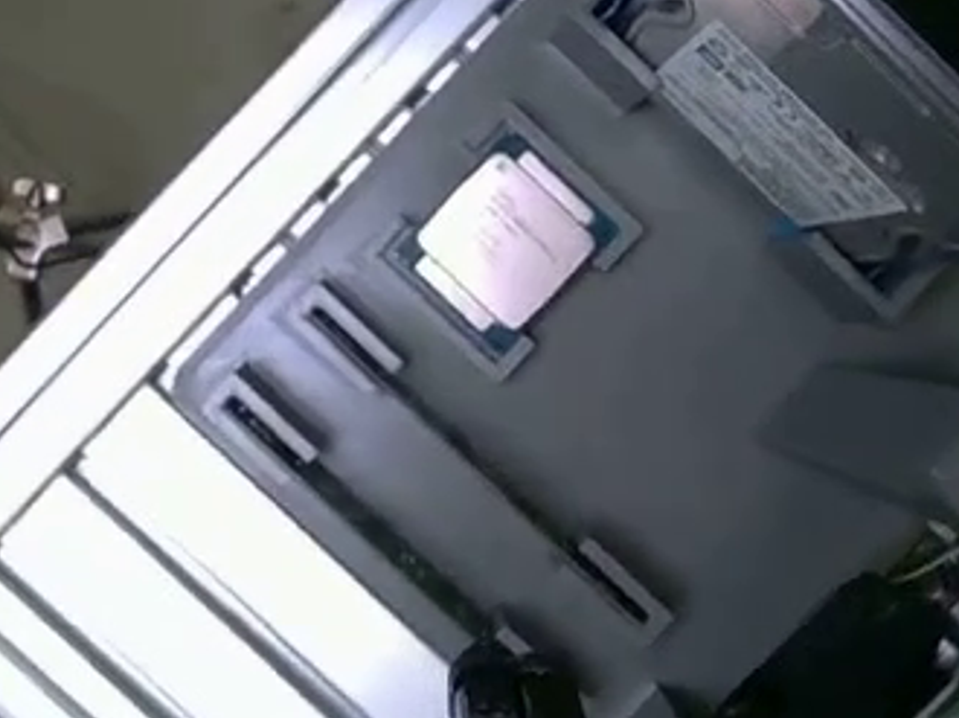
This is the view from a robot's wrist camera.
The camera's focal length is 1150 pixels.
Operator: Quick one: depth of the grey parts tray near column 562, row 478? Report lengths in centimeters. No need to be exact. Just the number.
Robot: 35
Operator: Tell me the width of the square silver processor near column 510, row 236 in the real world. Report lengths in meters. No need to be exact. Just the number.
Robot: 0.05
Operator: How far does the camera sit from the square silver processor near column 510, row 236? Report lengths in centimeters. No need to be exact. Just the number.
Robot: 34
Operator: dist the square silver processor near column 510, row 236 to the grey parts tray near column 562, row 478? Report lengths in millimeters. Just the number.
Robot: 76
